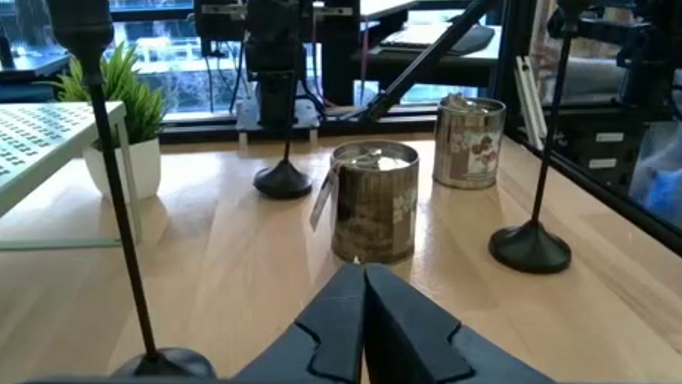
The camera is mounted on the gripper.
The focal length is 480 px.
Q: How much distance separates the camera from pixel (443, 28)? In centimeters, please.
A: about 128.3 cm
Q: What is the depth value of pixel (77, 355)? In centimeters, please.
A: about 31.3 cm
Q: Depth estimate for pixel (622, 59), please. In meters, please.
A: about 0.825 m
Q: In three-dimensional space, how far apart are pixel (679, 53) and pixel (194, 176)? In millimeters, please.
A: about 771 mm
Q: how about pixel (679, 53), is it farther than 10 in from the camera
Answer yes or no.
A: yes
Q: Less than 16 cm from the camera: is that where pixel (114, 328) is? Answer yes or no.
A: no
